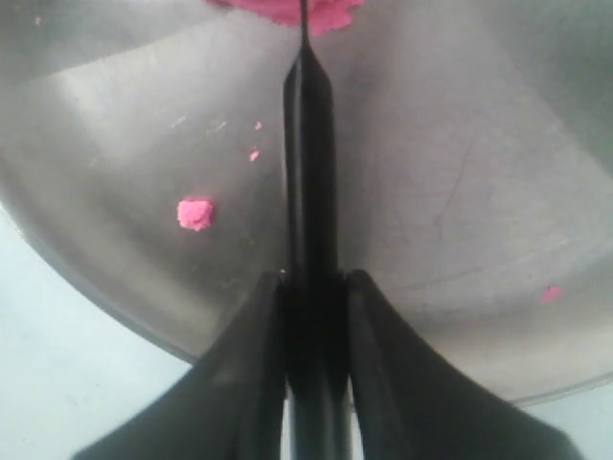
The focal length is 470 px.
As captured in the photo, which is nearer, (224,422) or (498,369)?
(224,422)

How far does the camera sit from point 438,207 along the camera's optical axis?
0.128m

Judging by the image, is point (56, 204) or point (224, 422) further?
point (56, 204)

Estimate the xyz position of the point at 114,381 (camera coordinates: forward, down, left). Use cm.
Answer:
(14.9, 5.4, 6.0)

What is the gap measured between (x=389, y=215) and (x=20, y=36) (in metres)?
0.106

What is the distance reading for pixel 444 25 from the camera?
0.117m

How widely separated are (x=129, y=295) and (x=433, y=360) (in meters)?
0.086

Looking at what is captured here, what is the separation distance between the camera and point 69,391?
0.494 ft

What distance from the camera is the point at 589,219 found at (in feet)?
0.414

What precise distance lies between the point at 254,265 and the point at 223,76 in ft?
0.169

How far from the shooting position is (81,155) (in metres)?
0.127

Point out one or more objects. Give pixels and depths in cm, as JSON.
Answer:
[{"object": "plate", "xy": [412, 201], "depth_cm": 12.8}]

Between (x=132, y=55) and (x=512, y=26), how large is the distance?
95mm

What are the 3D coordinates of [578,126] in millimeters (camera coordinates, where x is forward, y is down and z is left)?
(121, -21, -70)

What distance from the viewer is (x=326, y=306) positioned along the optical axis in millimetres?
104

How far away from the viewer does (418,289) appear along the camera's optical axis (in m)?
0.132

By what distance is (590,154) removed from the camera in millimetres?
123
